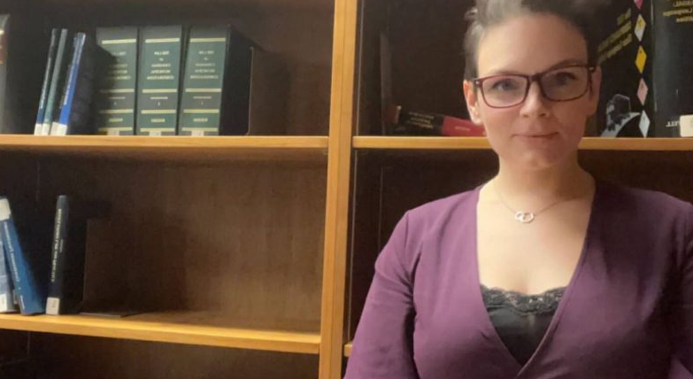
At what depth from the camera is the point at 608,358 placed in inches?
34.8

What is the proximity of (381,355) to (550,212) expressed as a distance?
0.95 ft

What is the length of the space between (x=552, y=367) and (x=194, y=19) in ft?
3.55

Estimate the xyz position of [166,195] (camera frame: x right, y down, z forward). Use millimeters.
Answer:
(-391, 12, 1619)

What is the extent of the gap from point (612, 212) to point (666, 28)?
34 cm

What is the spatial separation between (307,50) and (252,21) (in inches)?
5.4

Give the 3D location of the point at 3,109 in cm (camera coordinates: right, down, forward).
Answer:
(-65, -15, 140)

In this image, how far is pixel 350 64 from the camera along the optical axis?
1.20 metres

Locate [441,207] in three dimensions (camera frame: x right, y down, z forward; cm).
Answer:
(13, 3, 107)

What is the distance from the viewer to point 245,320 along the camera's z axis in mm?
1448

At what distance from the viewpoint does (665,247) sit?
3.08 feet

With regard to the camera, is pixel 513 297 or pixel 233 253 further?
pixel 233 253

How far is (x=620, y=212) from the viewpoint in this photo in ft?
3.22

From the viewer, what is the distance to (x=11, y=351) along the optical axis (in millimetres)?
1586

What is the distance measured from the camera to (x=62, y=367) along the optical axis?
5.34 feet

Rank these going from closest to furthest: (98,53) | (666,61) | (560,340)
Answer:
(560,340) → (666,61) → (98,53)

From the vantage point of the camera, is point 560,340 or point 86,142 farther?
point 86,142

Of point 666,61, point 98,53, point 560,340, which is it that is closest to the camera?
point 560,340

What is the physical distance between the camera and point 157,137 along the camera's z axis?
128 cm

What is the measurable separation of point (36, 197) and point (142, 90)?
44 cm

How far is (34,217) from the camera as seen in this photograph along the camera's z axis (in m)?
1.44

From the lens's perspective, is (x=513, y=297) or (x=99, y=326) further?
(x=99, y=326)

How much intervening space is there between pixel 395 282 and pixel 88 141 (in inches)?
24.3
